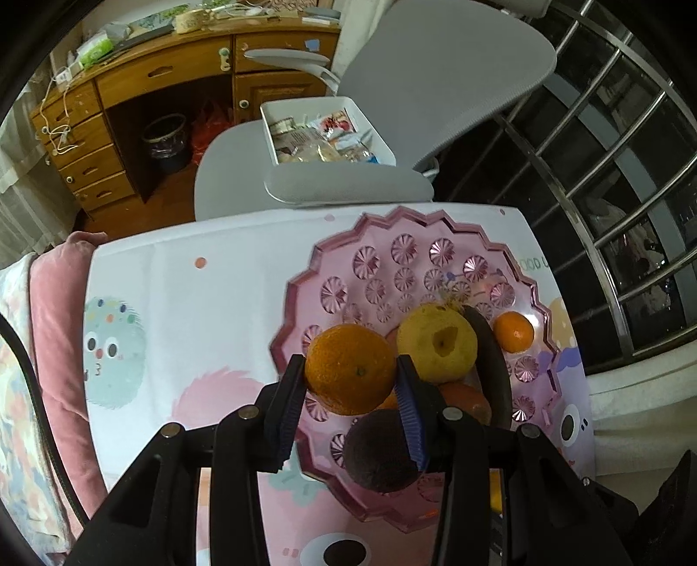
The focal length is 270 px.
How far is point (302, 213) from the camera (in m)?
0.291
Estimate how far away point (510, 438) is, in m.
0.065
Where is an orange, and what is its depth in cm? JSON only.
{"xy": [349, 368], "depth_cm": 10.1}
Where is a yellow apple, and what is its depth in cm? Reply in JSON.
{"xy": [436, 342], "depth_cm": 20.2}
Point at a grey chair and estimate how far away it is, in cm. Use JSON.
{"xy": [414, 87], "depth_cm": 39.1}
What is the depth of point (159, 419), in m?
0.179
